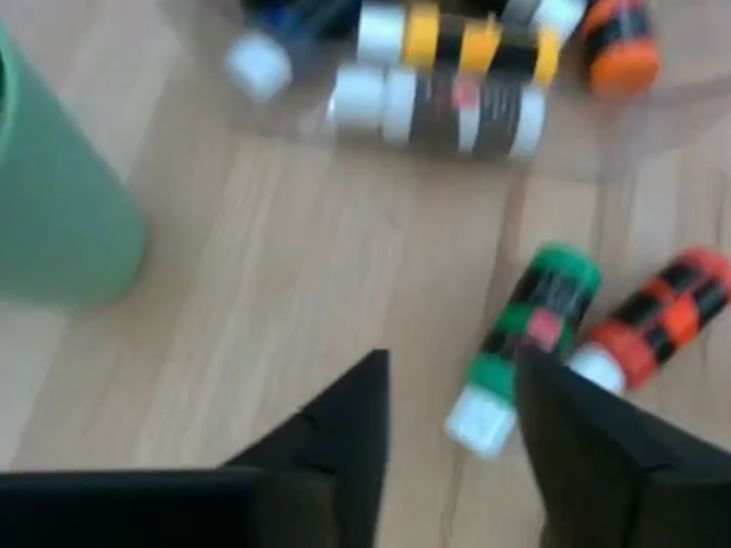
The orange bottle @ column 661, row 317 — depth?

The orange bottle @ column 661, row 317 sits about 21.3 centimeters away.

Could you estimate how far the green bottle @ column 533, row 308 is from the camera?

Maybe 21.4 centimeters.

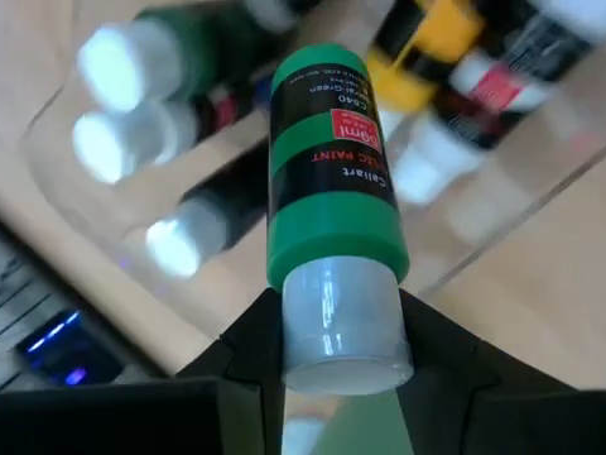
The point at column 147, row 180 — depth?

The point at column 147, row 180 sits about 31.0 centimeters away.

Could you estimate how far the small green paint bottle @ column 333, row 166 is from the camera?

Maybe 9.7 centimeters.

